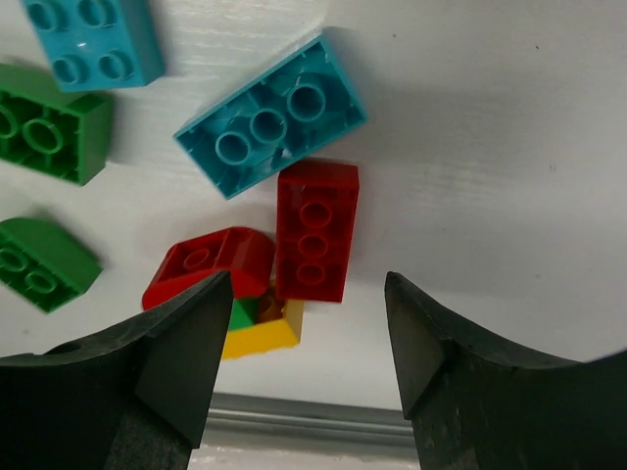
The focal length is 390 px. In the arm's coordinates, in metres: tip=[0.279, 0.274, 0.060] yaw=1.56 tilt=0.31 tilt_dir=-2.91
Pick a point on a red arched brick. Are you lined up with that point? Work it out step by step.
Red arched brick: pixel (207, 262)
Where the gripper would land: (312, 251)
Offset right in the picture ~ -0.048 m
Offset up in the picture ~ -0.011 m
Picture right, in the arm's axes = (cos(yaw), sin(yaw)) = (cos(1.56), sin(1.56)) = (0.011, 1.000)
Picture up, in the arm's axes = (-sin(yaw), cos(yaw)) = (-1.000, 0.011)
Move = offset right * picture right + offset up * picture up = -0.048 * (0.011, 1.000) + (-0.011) * (-1.000, 0.011) = (0.010, -0.048) m
Goal = tip + move = (0.279, 0.274) + (0.010, -0.048) = (0.289, 0.226) m
Distance to move = sqrt(0.010**2 + (-0.048)**2) = 0.049 m
Lined up (within 0.02 m)? 0.049 >= 0.02, so no
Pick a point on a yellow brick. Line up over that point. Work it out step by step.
Yellow brick: pixel (265, 334)
Where the gripper would land: (312, 251)
Offset right in the picture ~ -0.023 m
Offset up in the picture ~ -0.046 m
Picture right, in the arm's axes = (cos(yaw), sin(yaw)) = (cos(1.56), sin(1.56)) = (0.011, 1.000)
Picture up, in the arm's axes = (-sin(yaw), cos(yaw)) = (-1.000, 0.011)
Move = offset right * picture right + offset up * picture up = -0.023 * (0.011, 1.000) + (-0.046) * (-1.000, 0.011) = (0.046, -0.024) m
Goal = tip + move = (0.279, 0.274) + (0.046, -0.024) = (0.325, 0.250) m
Distance to move = sqrt(0.046**2 + (-0.024)**2) = 0.052 m
Lined up before the move (within 0.02 m)? 0.052 >= 0.02, so no
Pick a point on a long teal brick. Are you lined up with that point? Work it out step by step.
Long teal brick: pixel (271, 117)
Where the gripper would land: (312, 251)
Offset right in the picture ~ -0.015 m
Offset up in the picture ~ 0.056 m
Picture right, in the arm's axes = (cos(yaw), sin(yaw)) = (cos(1.56), sin(1.56)) = (0.011, 1.000)
Picture up, in the arm's axes = (-sin(yaw), cos(yaw)) = (-1.000, 0.011)
Move = offset right * picture right + offset up * picture up = -0.015 * (0.011, 1.000) + 0.056 * (-1.000, 0.011) = (-0.056, -0.014) m
Goal = tip + move = (0.279, 0.274) + (-0.056, -0.014) = (0.223, 0.260) m
Distance to move = sqrt((-0.056)**2 + (-0.014)**2) = 0.058 m
Lined up (within 0.02 m)? 0.058 >= 0.02, so no
